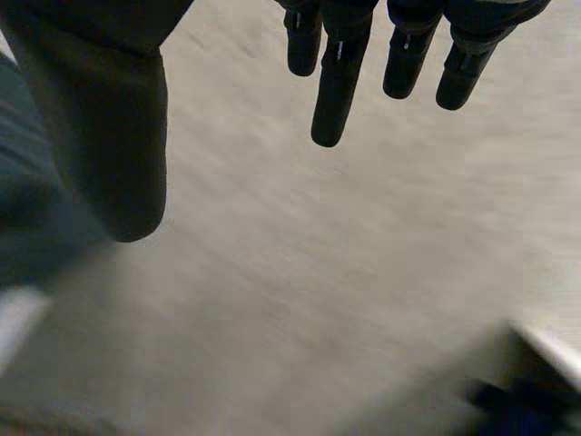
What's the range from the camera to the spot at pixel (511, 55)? The spot at pixel (511, 55) sits 61.7 centimeters from the camera.
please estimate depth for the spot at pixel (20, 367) From the lens, the spot at pixel (20, 367) is about 74.3 centimeters away.
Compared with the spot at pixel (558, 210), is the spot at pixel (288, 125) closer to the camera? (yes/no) Yes.
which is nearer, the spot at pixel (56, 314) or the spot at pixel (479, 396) For the spot at pixel (56, 314) versus the spot at pixel (479, 396), closer to the camera is the spot at pixel (56, 314).
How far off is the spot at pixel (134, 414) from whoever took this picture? From the viewpoint of this photo, the spot at pixel (134, 414) is 85.8 centimeters away.
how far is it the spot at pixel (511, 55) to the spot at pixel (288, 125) As the crow flies, the spot at pixel (511, 55) to the spot at pixel (288, 125) is 40.9 centimeters.
